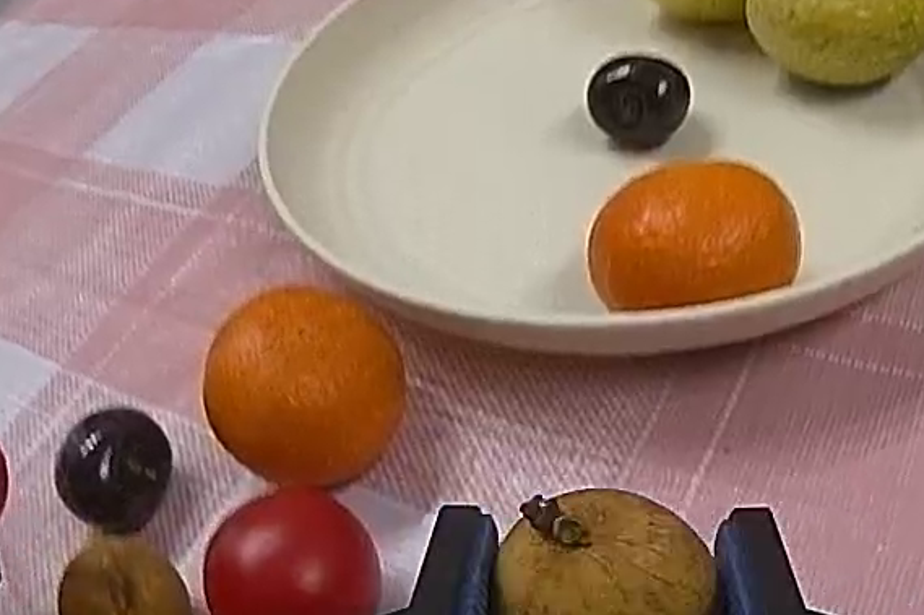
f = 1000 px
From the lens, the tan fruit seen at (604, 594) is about 4.1 in away.
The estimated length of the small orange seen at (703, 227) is 1.6 in.
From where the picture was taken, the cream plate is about 10.4 in away.
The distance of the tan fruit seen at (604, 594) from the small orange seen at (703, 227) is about 3.6 in.
